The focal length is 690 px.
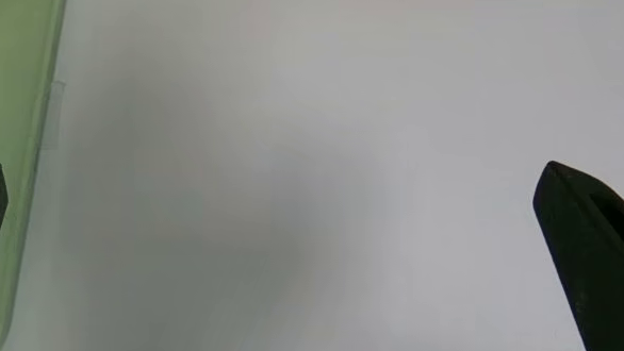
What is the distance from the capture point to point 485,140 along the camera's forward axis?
0.294 m

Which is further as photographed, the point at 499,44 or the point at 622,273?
the point at 499,44

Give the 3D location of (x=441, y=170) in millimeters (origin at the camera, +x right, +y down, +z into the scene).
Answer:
(50, -1, 289)

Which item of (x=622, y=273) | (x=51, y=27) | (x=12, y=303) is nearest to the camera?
(x=622, y=273)

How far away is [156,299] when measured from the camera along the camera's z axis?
0.269 m

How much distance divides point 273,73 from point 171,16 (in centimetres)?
5.2

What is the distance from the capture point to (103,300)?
0.267 meters

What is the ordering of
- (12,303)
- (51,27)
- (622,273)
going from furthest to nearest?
(51,27) > (12,303) > (622,273)

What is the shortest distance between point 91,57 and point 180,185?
0.071 metres

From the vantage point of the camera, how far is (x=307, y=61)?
29.9 centimetres

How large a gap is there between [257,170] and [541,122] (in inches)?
4.58

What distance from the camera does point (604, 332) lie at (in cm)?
10.2

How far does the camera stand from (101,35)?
0.298 meters

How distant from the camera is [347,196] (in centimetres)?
28.4

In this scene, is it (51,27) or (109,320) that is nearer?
(109,320)

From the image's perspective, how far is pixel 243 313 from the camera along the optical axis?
0.269m

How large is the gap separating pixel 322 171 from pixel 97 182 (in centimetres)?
9.3

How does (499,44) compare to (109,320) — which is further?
(499,44)

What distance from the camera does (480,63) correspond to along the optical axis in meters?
0.303

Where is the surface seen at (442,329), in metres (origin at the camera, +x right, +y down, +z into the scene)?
(0.049, 0.059, 0.272)

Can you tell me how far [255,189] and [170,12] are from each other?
89 millimetres

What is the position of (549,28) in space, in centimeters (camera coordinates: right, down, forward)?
(9.7, -6.1, 30.9)

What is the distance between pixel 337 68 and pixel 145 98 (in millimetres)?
82
